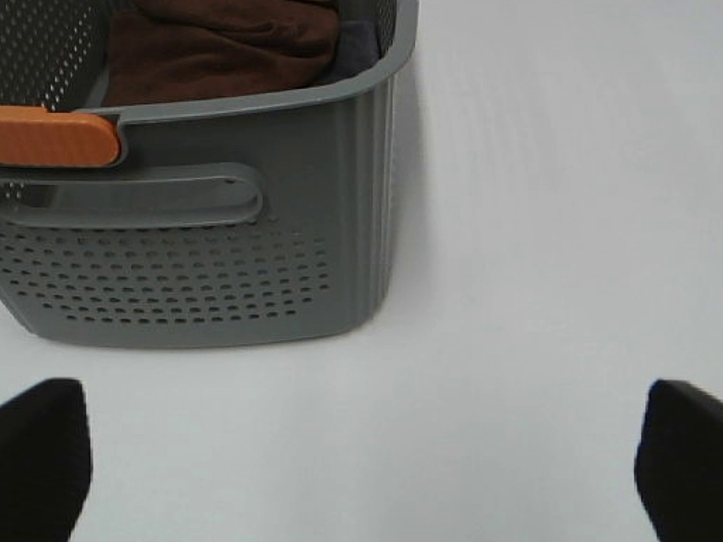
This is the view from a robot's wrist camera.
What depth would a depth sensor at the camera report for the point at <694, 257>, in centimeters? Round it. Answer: 45 centimetres
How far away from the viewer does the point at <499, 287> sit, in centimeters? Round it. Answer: 44 centimetres
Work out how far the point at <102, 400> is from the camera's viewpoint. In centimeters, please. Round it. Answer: 41 centimetres
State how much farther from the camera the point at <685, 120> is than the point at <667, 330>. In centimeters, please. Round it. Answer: 11 centimetres
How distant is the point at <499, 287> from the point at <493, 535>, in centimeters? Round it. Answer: 15 centimetres
